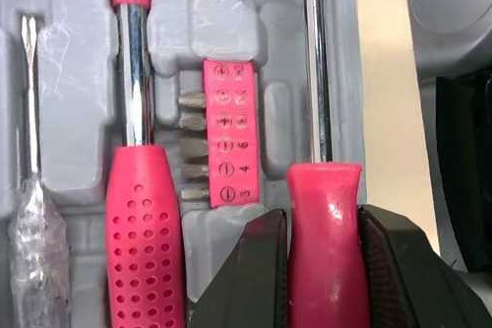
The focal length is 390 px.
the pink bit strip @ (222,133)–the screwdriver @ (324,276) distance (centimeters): 5.9
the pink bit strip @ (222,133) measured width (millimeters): 16
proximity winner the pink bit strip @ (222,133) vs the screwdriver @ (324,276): screwdriver
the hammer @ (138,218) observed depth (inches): 4.5
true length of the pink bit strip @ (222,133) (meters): 0.047
